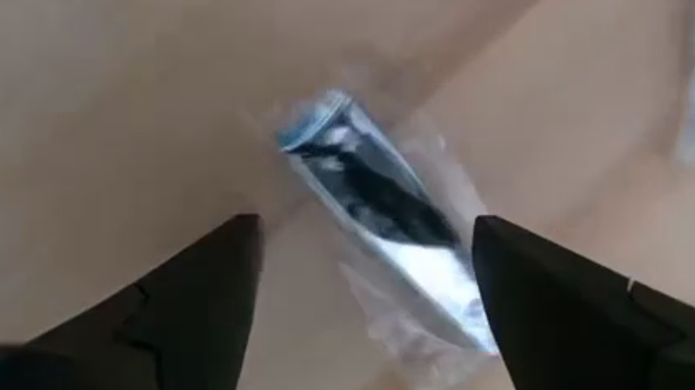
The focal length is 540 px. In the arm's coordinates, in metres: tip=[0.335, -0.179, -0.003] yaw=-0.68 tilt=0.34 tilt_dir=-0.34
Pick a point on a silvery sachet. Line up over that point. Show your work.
Silvery sachet: at (379, 215)
Where the gripper would land: (360, 235)
Gap right in the picture ≈ 0.003 m
Gap up in the picture ≈ 0.004 m
Picture right, in the arm's axes = (cos(yaw), sin(yaw)) = (cos(-0.68), sin(-0.68)) = (0.778, -0.629)
Picture up, in the arm's axes = (-sin(yaw), cos(yaw)) = (0.629, 0.778)
Move = gap right × picture right + gap up × picture up = 0.003 × (0.778, -0.629) + 0.004 × (0.629, 0.778) = (0.005, 0.001) m
New position = tip + move = (0.335, -0.179) + (0.005, 0.001) = (0.340, -0.178) m
Distance to move = √(0.005² + 0.001²) = 0.005 m
Lined up already (within 0.02 m)? 0.005 < 0.02, so yes
